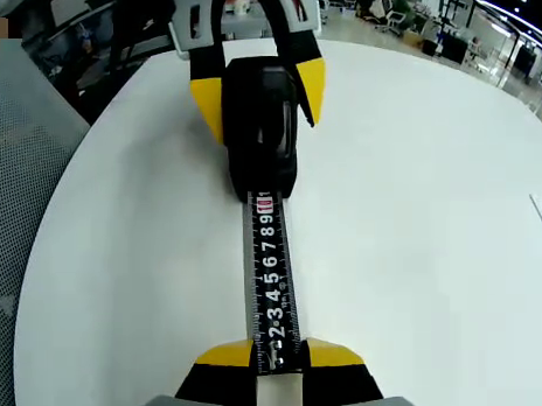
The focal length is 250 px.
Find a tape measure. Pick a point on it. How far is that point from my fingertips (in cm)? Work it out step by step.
Where the fingertips would meet: pixel (279, 339), depth ≈ 12.5 cm
Tape measure: pixel (277, 338), depth ≈ 11.7 cm
Ahead = object depth - fingertip depth = 11.7 - 12.5 = -0.8 cm
Right of the fingertips ≈ -0.1 cm
Down from the fingertips ≈ -0.5 cm
Distance = √(ahead² + right² + down²) = √((-0.8)² + (-0.1)² + (-0.5)²) = 0.9 cm
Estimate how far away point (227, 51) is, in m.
0.361
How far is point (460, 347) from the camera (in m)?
0.118
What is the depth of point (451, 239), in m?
0.162
